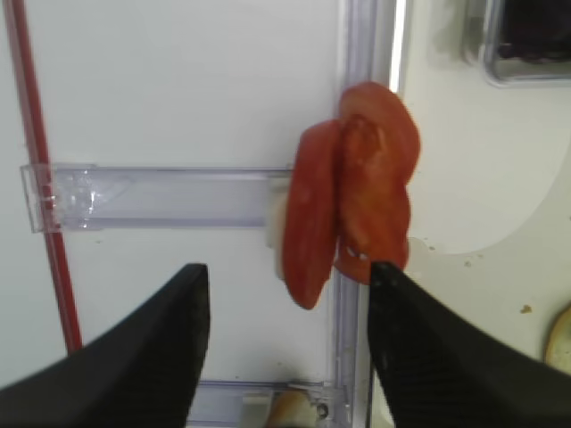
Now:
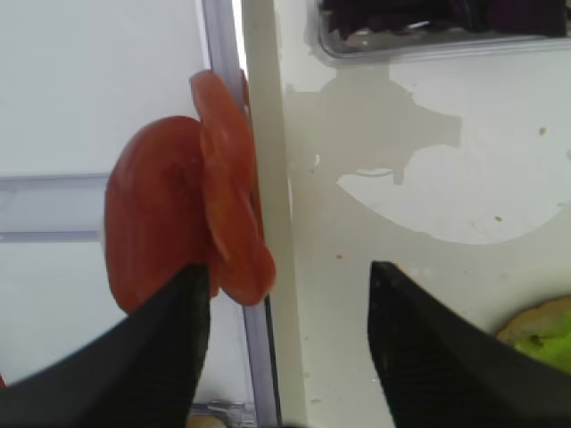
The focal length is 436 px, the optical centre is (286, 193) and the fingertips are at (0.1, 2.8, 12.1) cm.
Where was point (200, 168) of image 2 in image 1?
[340, 166]
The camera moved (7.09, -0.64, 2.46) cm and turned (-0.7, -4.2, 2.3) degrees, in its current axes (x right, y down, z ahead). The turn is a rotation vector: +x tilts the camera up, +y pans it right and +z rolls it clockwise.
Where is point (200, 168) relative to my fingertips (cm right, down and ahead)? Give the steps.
Match in image 1: (340, 166)
Lens distortion: small
Without the rotation = (340, 166) rotated by (0.7, 4.2, -2.3) degrees = (372, 157)
Disparity in x = 372 - 200 = 172 px
Pixels from centre = 372 - 286 = 86 px
Depth = (focal length * move right - pixels from centre * move ahead) / disparity = (436 * 7.09 - 86 * 2.46) / 172 = (3091.24 - 211.56) / 172 = 2879.68 / 172 = 16.7 cm
Right of the camera = (x - centre x) * depth / focal length = (200 - 286) * 16.7 / 436 = -3.3 cm
Down from the camera = (y - centre y) * depth / focal length = (168 - 193) * 16.7 / 436 = -1.0 cm
Offset = (right, down, depth) - fingertips = (-3.3, -1.0, 16.7) - (0.1, 2.8, 12.1) = (-3.4, -3.8, 4.6) cm
Between the fingers? no
